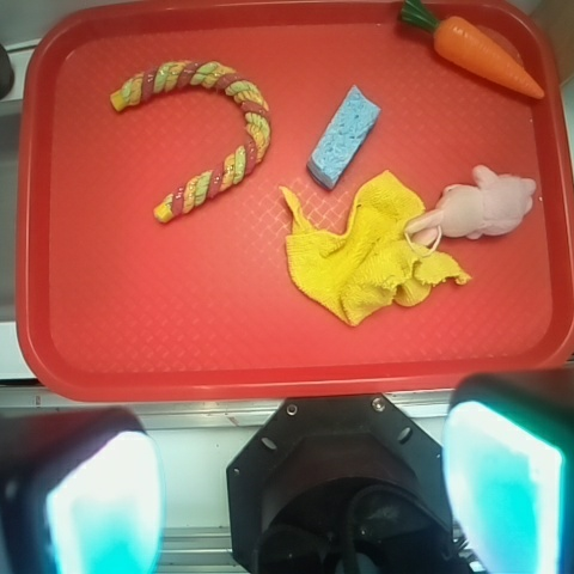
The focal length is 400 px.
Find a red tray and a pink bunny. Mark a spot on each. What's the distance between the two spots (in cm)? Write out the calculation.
Red tray: pixel (181, 347), depth ≈ 28.6 cm
Pink bunny: pixel (488, 205), depth ≈ 26.7 cm
Gap in the image plane ≈ 23.8 cm
Depth gap = 28.6 - 26.7 = 1.9 cm
Straight-line distance = √(gap in the image plane² + depth gap²) = √(23.8² + 1.9²) = 23.9 cm
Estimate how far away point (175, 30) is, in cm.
30.3
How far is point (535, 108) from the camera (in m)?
0.301
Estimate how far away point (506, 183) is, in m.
0.266
